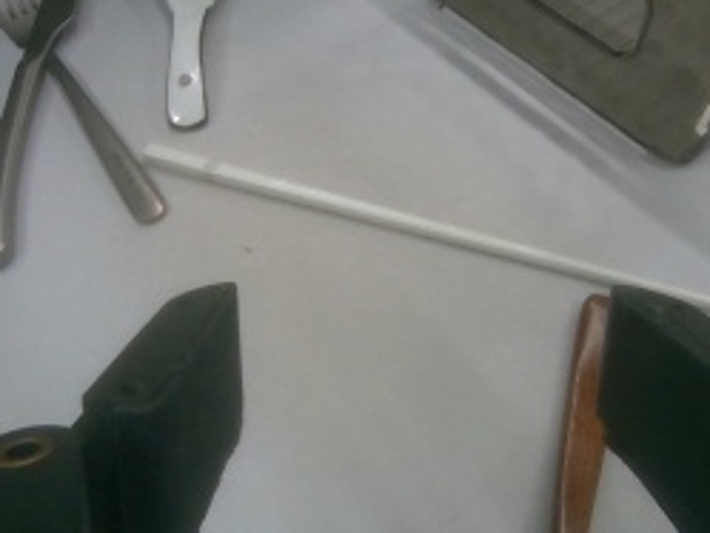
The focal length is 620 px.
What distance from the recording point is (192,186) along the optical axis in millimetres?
253

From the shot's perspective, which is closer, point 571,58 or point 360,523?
point 360,523

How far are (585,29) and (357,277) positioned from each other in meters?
0.128

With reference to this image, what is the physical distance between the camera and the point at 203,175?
255mm

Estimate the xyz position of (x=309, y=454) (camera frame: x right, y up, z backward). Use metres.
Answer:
(-0.014, -0.059, -0.192)

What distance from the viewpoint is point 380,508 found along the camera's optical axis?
7.16 inches

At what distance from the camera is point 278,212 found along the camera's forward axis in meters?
0.243

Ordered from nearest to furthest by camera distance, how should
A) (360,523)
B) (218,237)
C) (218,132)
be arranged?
(360,523) → (218,237) → (218,132)

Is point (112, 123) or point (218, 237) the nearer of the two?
point (218, 237)

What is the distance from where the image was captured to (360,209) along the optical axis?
0.239 m

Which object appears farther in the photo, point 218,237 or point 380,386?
point 218,237

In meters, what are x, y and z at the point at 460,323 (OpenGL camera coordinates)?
(0.036, -0.020, -0.212)

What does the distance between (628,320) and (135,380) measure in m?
0.069

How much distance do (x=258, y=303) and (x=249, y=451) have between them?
0.174 feet

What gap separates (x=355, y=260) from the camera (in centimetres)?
22.9

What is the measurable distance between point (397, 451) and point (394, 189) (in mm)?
103

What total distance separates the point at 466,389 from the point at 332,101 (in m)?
0.141

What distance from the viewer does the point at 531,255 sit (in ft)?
0.734

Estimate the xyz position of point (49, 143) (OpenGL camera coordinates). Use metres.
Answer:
(-0.132, 0.053, -0.271)

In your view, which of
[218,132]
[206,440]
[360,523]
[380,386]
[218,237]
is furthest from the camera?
[218,132]

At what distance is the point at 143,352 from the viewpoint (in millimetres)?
78

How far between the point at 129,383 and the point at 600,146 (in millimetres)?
226

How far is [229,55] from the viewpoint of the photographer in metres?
0.293
